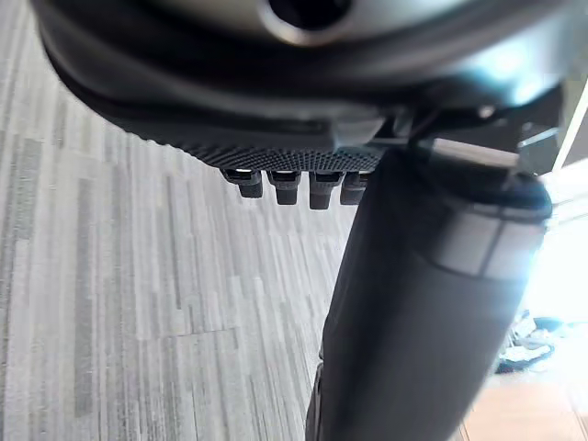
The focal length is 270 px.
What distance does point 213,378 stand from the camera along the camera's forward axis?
30.09 inches

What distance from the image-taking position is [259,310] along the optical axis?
99.0 centimetres

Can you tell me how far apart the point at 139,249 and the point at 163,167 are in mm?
295

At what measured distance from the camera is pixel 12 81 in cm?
61.9

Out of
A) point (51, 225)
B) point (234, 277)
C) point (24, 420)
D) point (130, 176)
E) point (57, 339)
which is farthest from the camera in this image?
point (234, 277)

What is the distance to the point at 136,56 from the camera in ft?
0.148

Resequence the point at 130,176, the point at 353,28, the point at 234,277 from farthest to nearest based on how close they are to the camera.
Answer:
the point at 234,277 > the point at 130,176 > the point at 353,28

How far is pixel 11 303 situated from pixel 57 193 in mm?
256

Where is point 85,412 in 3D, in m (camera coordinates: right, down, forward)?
(-0.431, 0.348, 0.531)

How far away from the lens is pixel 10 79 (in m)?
0.616

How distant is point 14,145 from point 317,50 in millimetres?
853

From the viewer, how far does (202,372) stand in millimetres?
745

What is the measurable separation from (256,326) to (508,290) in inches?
38.60

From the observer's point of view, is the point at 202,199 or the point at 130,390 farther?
the point at 202,199

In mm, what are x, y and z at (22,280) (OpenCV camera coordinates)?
(-551, 90, 526)

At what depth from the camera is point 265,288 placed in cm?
105.9

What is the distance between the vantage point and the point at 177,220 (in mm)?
850

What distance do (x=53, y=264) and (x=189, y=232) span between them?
1.127 feet

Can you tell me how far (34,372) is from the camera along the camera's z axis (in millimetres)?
493

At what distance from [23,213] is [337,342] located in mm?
779

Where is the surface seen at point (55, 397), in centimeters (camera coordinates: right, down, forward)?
(-46.8, 30.4, 50.3)

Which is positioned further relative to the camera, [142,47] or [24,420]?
[24,420]

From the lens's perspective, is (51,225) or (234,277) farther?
(234,277)
